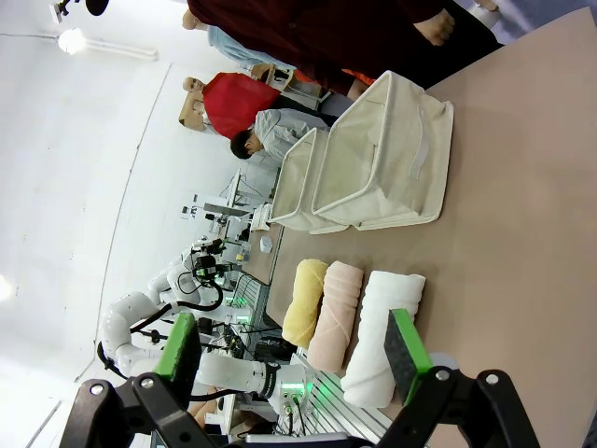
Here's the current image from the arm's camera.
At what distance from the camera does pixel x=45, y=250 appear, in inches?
165.7 inches.
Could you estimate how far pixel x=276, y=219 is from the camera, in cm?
91.6 centimetres.
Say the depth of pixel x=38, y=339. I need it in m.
4.062 metres.
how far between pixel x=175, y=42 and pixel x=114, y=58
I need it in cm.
125.3 centimetres.
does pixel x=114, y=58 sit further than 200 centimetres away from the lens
Yes.
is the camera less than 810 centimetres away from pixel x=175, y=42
Yes.
